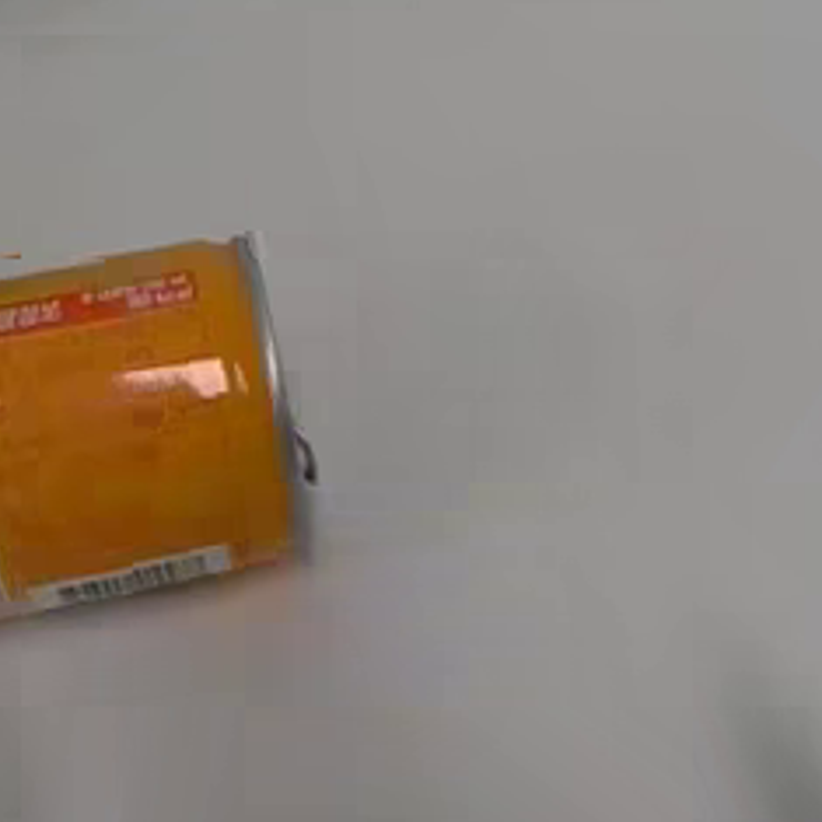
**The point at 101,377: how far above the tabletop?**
It's 0.049 m up.

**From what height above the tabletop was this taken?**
The camera is at 0.199 m.

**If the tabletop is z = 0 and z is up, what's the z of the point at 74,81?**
Its height is 0.000 m.

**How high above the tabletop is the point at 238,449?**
Its height is 0.039 m.

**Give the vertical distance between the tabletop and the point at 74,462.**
Its height is 0.042 m.

